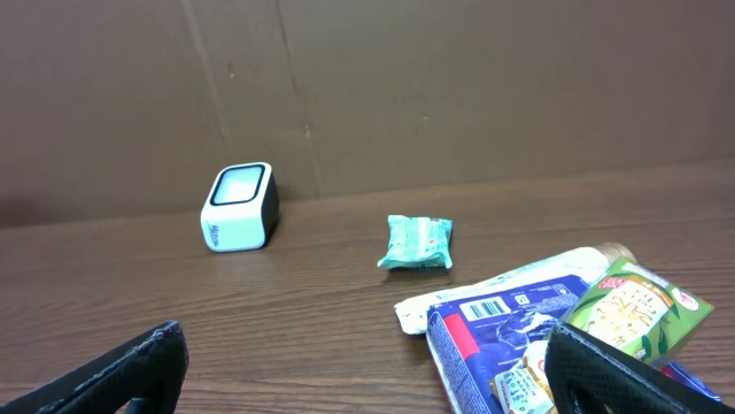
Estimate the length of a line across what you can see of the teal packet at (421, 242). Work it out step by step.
Physical size ≈ 7.1 cm
Opposite edges: (388, 242), (450, 242)
Apparent size = 450 - 388 = 62 px
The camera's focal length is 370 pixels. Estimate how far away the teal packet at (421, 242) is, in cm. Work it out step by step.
Distance from the camera = focal length × physical size / apparent size = 370 × 7.1 / 62 = 42.4 cm
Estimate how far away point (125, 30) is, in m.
0.578
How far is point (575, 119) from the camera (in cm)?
55.5
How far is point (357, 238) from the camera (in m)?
0.510
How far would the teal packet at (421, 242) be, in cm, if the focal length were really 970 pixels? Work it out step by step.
Distance from the camera = focal length × physical size / apparent size = 970 × 7.1 / 62 = 111.1 cm
